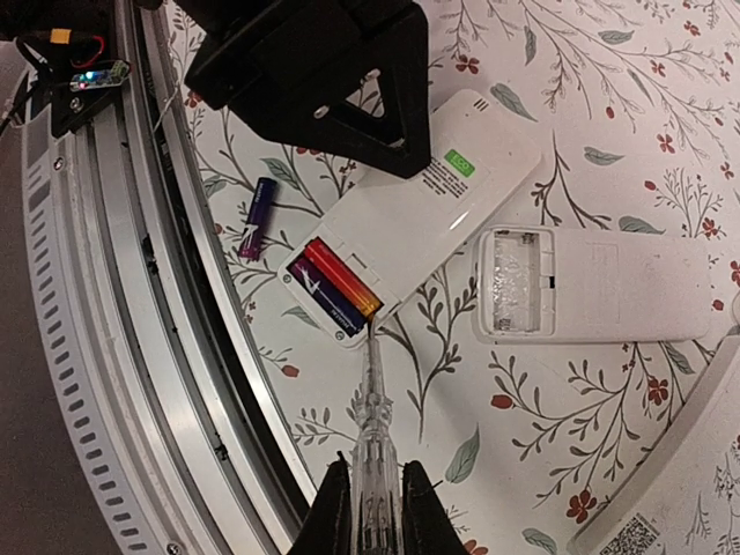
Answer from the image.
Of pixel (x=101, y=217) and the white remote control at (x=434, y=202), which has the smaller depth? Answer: The white remote control at (x=434, y=202).
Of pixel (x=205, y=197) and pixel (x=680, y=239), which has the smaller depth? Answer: Pixel (x=680, y=239).
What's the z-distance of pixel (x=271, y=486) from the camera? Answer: Around 18.2 cm.
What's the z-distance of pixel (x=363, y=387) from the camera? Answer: Around 18.2 cm.
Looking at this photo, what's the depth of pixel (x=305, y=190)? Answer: Around 20.2 cm.
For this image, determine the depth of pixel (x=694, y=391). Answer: Around 16.0 cm.
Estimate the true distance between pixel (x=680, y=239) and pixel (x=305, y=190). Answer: Around 20.0 cm.
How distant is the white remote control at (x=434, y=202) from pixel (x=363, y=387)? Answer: Around 9.2 cm.
